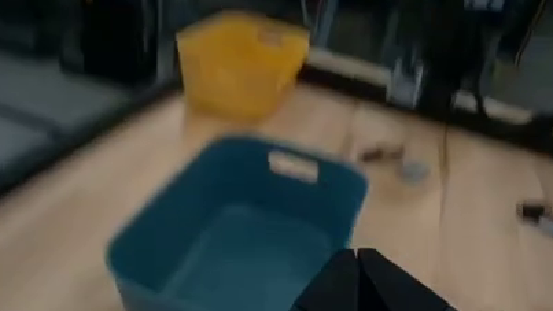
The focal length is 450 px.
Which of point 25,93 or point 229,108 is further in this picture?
point 25,93

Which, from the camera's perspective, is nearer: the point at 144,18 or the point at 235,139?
the point at 235,139

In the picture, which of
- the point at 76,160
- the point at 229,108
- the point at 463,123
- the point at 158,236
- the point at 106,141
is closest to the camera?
the point at 158,236

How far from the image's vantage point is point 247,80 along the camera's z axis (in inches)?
22.20

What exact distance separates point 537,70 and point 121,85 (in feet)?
11.333

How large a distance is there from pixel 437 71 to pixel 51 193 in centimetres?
55.6

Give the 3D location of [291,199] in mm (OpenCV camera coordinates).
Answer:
(15, 42, 424)

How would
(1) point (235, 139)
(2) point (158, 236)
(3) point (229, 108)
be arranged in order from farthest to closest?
(3) point (229, 108), (1) point (235, 139), (2) point (158, 236)

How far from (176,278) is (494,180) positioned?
0.442 meters

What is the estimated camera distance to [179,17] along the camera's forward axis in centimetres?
360.7

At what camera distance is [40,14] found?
2624mm

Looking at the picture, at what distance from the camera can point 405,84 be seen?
768 mm

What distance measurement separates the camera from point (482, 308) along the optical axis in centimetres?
37.2

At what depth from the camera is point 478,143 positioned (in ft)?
2.204

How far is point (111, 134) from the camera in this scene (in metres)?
0.533

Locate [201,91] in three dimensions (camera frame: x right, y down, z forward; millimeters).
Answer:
(-98, -84, 606)

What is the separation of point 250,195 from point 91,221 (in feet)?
0.471

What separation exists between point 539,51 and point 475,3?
4.705 meters

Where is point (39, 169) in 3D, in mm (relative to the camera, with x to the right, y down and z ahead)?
(-229, 14, 450)

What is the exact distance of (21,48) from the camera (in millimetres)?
2688

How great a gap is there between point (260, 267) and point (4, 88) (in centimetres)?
237.1

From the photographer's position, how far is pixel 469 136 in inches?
27.05

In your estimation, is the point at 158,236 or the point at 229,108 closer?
the point at 158,236
